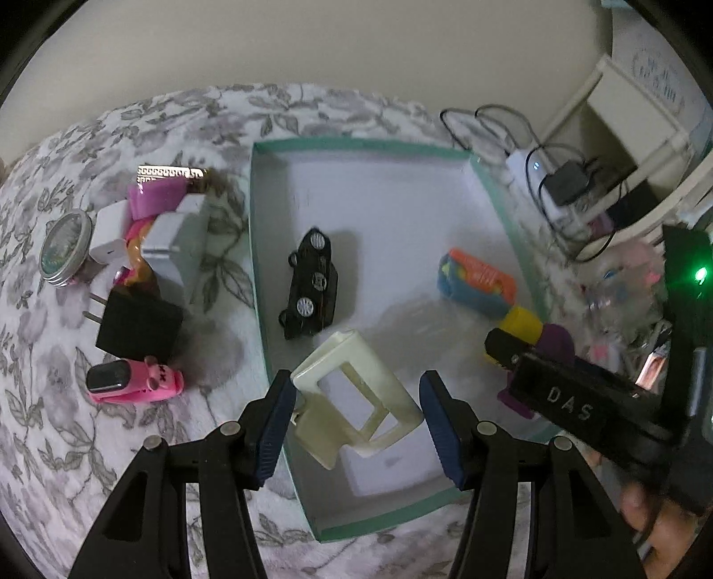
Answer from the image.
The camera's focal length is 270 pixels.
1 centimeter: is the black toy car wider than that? Yes
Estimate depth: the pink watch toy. Roughly 10.4 centimeters
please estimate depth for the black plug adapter Roughly 11.7 centimeters
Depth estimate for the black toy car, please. Roughly 15.6 centimeters
